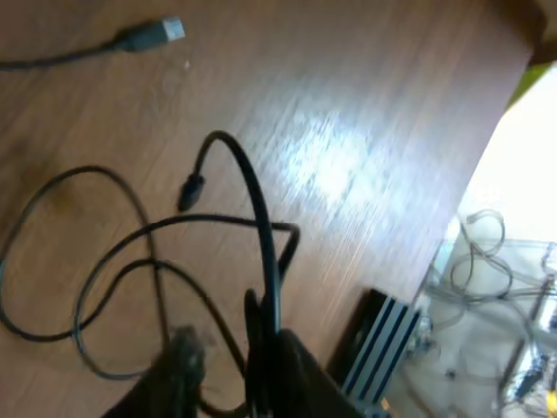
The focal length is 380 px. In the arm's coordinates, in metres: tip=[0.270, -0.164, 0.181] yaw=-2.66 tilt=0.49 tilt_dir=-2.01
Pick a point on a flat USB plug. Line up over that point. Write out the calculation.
Flat USB plug: pixel (157, 33)
Where the gripper would land: (135, 221)
Gap right in the image: about 0.017 m
Gap up in the image: about 0.130 m
Image right, in the arm's axes = (cos(yaw), sin(yaw)) = (cos(-2.66), sin(-2.66)) = (-0.886, -0.463)
Image up, in the arm's axes = (-sin(yaw), cos(yaw)) = (0.463, -0.886)
Move = gap right * image right + gap up * image up = 0.017 * (-0.886, -0.463) + 0.130 * (0.463, -0.886) = (0.045, -0.123) m
Goal = tip + move = (0.270, -0.164) + (0.045, -0.123) = (0.315, -0.287) m
Length of the move = sqrt(0.045^2 + (-0.123)^2) = 0.131 m
Lined up to begin with (within 0.02 m)? 0.131 >= 0.02, so no
